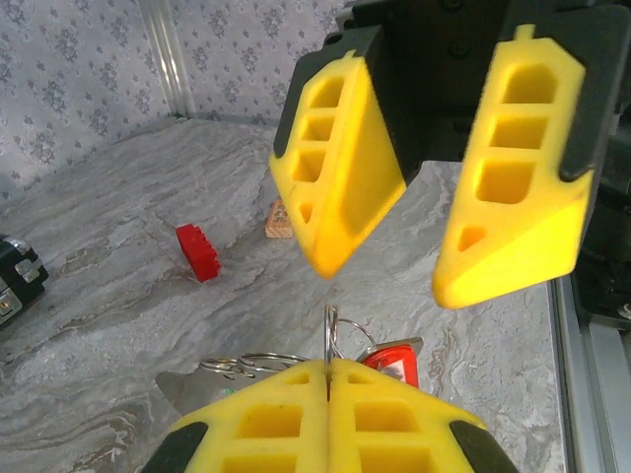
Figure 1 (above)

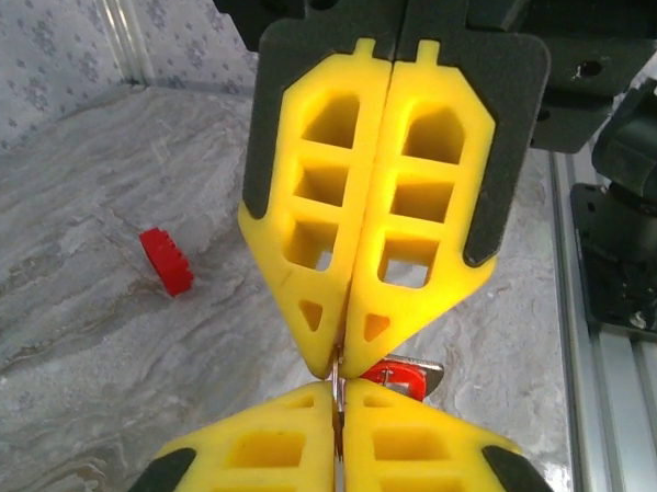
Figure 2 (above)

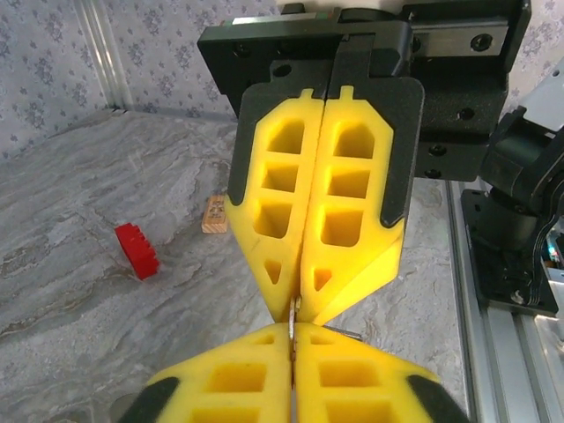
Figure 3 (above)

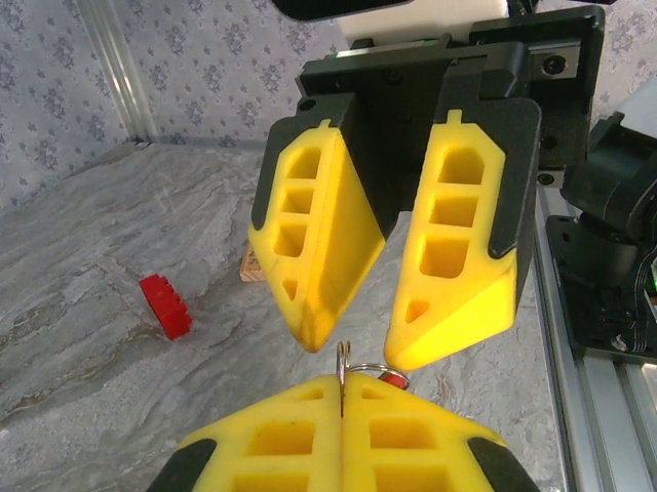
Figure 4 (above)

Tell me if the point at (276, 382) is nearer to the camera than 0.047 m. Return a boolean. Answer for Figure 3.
False
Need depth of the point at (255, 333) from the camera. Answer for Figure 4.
0.370 m
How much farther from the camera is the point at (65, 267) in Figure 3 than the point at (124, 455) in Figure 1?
0.126 m
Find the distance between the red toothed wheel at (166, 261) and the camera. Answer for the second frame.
0.373 m
